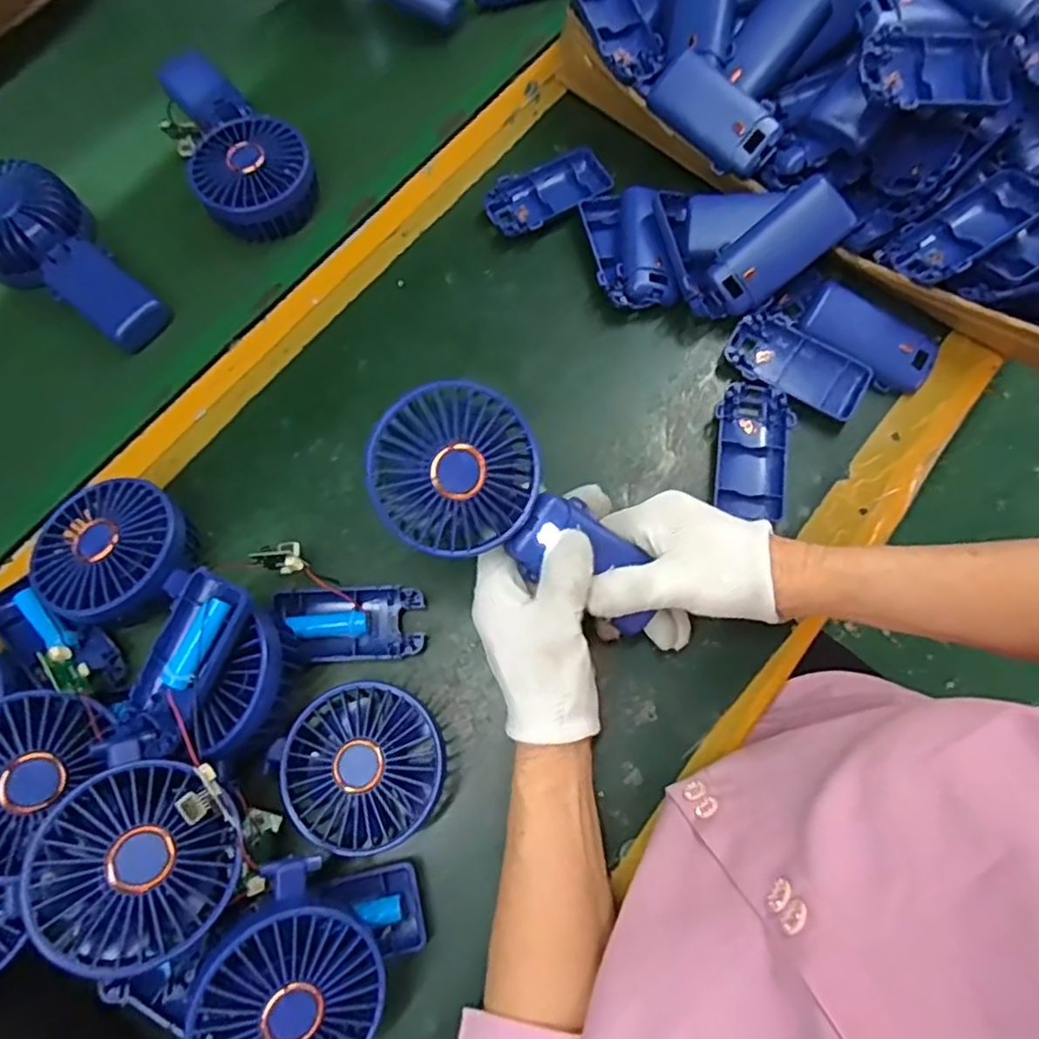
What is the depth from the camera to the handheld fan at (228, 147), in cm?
53.0
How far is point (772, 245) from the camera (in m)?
0.448
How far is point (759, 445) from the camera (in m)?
0.448
